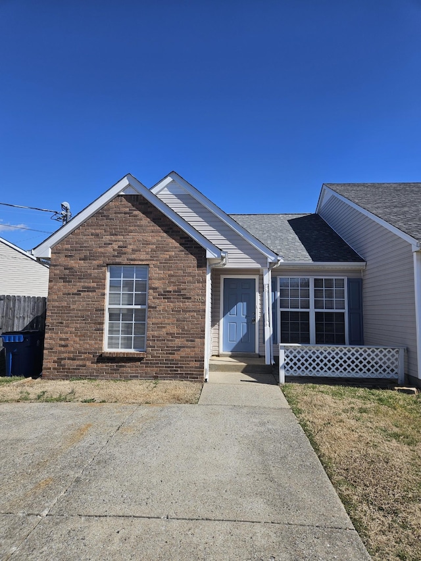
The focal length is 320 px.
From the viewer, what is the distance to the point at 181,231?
789 centimetres

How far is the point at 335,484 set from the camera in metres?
3.42

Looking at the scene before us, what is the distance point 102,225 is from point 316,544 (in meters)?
7.36

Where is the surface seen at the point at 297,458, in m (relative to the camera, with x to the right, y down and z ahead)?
(1.08, 2.22, 3.98)

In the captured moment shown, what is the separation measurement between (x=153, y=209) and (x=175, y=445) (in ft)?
18.0

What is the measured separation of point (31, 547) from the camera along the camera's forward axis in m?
2.48

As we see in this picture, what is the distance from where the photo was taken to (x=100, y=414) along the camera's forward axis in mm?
5434

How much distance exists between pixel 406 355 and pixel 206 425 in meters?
5.71

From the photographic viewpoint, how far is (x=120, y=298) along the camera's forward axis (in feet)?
25.9

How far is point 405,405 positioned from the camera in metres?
6.23

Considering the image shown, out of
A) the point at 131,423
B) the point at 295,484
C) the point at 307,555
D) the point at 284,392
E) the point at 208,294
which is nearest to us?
the point at 307,555

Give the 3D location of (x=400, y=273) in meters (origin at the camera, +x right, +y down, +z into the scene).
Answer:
(4.81, -0.18, 8.09)

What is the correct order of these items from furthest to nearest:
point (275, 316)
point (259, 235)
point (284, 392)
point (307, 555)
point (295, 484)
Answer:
point (259, 235)
point (275, 316)
point (284, 392)
point (295, 484)
point (307, 555)

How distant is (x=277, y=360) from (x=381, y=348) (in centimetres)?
308

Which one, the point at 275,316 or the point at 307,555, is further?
the point at 275,316

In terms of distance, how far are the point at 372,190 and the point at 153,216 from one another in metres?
8.97

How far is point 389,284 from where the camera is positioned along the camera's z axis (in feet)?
28.2

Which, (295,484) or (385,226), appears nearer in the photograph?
(295,484)

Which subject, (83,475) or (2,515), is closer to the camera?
(2,515)

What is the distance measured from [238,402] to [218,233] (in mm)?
4803

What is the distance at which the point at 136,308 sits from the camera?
25.7ft

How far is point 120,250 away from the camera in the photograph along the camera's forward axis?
791cm

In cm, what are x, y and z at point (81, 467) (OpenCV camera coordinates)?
(-150, 217, 372)
